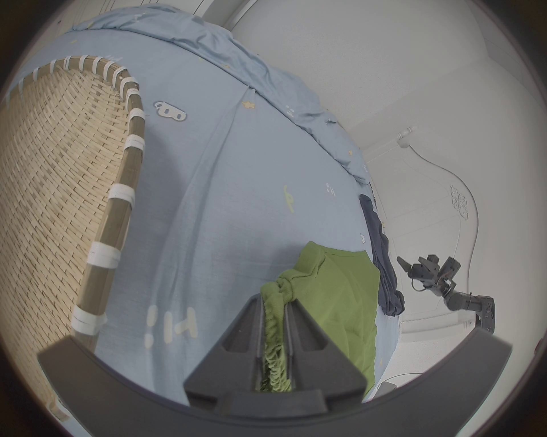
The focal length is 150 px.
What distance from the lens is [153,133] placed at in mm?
127

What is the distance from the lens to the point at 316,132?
1.545ft

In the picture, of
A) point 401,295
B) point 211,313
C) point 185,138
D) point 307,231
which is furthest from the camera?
point 401,295

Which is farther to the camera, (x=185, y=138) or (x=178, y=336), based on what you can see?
(x=185, y=138)

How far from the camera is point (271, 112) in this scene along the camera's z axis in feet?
1.137

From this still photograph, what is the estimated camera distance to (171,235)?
11.3 centimetres

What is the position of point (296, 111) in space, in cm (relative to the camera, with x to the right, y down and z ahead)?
(7.4, -34.2, 40.7)

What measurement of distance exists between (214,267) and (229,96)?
0.324 metres

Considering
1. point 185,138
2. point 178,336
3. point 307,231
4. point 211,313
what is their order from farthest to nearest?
point 307,231, point 185,138, point 211,313, point 178,336

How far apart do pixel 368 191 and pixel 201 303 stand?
1075 mm

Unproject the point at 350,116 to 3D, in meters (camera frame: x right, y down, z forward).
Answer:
(0.820, -1.095, 1.274)

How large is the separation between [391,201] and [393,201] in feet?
0.059

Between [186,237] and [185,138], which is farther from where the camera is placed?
[185,138]

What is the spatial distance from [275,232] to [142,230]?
0.152 metres

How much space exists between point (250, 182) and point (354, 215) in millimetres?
421

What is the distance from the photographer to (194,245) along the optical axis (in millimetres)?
125

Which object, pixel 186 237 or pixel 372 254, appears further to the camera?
pixel 372 254

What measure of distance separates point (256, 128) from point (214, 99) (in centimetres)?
9.9

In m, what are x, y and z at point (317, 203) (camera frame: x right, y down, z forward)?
(0.097, -0.034, 0.317)

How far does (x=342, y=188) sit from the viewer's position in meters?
0.491

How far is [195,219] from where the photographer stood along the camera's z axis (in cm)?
13.3

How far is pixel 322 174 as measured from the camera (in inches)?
15.90

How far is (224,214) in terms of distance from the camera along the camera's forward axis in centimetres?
15.9
